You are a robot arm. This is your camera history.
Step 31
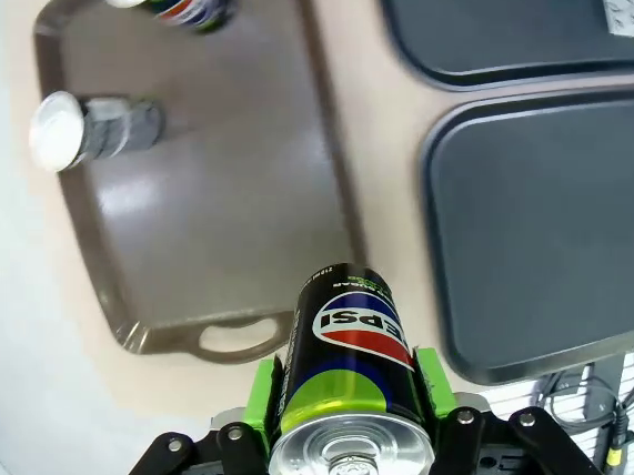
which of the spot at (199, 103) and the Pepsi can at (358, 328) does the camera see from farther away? the spot at (199, 103)
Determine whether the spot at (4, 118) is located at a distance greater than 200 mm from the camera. yes
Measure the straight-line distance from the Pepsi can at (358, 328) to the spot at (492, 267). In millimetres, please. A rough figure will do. 237 mm
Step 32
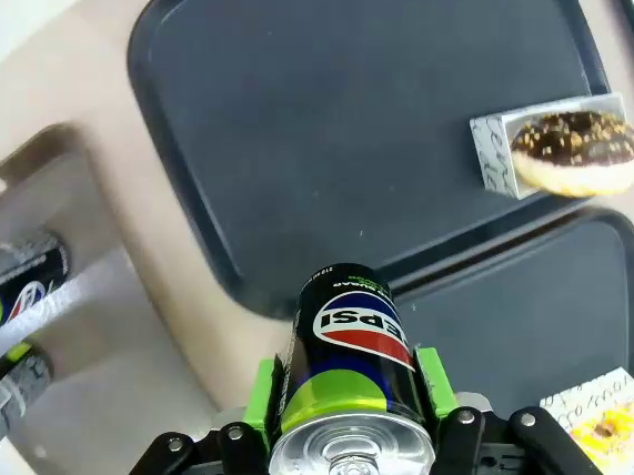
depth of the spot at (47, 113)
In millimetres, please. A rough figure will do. 264 mm
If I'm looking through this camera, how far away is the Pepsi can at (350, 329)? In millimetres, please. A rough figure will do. 131 mm
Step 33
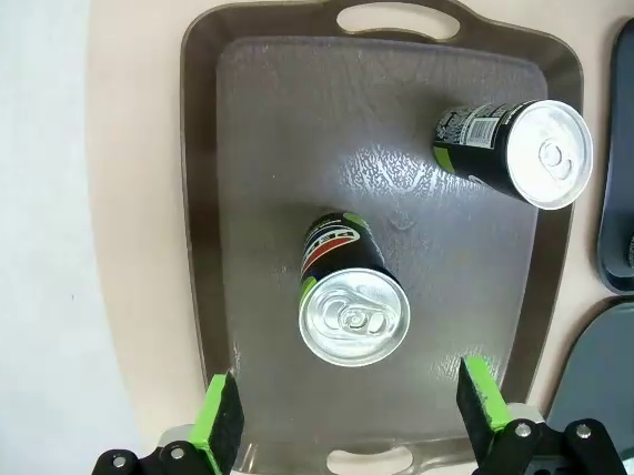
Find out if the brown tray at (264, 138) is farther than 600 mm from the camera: no
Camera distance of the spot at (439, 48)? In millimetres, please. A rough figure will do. 255 mm
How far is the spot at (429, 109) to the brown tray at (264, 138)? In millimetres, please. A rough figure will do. 118 mm
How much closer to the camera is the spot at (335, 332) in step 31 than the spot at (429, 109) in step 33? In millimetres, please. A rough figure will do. 129 mm
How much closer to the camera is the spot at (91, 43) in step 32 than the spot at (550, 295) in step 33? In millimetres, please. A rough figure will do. 38 mm
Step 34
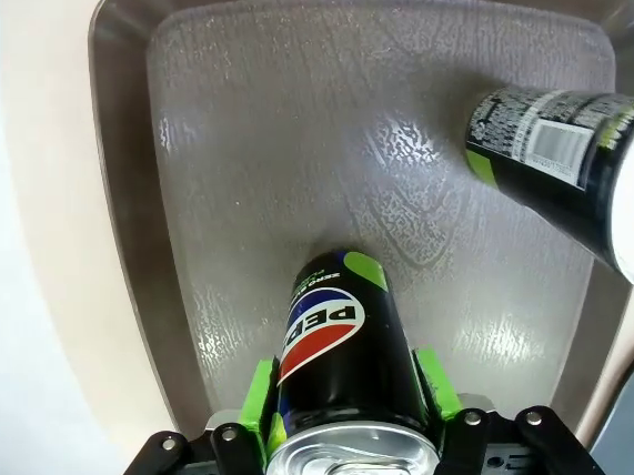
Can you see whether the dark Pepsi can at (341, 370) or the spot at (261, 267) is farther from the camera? the spot at (261, 267)
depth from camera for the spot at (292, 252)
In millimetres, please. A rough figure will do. 208 mm
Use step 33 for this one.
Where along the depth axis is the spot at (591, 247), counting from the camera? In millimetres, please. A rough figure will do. 303 mm
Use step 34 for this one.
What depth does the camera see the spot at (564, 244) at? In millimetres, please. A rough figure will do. 204 mm
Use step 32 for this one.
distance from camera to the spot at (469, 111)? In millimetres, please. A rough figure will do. 264 mm
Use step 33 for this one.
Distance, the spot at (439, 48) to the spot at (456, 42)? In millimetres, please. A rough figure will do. 13 mm
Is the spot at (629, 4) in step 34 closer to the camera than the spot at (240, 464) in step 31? no
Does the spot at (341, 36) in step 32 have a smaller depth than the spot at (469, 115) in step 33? no
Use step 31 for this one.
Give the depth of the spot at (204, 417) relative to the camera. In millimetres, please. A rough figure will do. 442 mm
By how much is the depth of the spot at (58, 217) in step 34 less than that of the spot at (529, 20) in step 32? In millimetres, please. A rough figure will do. 38 mm
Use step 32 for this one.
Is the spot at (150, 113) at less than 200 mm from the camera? no
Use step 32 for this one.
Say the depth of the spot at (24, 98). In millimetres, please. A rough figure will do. 259 mm
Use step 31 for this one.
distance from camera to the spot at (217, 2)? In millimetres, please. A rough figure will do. 265 mm
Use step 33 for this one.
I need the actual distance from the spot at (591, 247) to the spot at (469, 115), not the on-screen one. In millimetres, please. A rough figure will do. 197 mm
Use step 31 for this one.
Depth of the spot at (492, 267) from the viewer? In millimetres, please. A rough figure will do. 330 mm
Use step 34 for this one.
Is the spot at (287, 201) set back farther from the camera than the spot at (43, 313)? no
